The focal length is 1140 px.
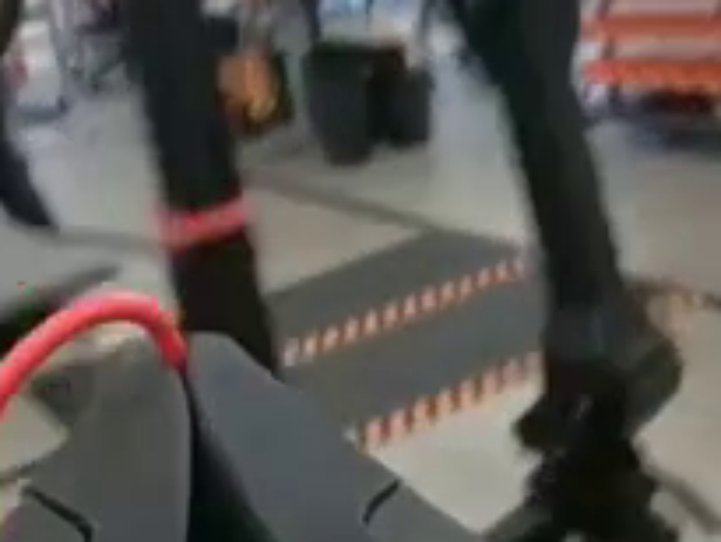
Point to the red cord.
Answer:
(107,304)

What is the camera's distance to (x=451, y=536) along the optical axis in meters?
0.07

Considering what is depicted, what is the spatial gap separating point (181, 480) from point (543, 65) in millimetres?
693

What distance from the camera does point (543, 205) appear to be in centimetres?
79.9

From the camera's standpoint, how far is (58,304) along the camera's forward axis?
3.342 feet

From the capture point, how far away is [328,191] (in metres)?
4.45

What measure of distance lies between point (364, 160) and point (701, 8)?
1.37 meters

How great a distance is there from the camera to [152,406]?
87mm

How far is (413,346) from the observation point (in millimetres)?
3030

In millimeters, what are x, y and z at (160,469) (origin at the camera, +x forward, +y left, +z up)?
(76, 13, -13)

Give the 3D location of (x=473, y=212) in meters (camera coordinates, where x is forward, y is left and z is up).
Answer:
(3.895, -0.342, 0.193)

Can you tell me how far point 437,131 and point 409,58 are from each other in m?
0.38

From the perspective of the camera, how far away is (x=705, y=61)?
4.04 meters

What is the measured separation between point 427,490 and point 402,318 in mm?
895

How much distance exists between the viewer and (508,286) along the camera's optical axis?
131.41 inches
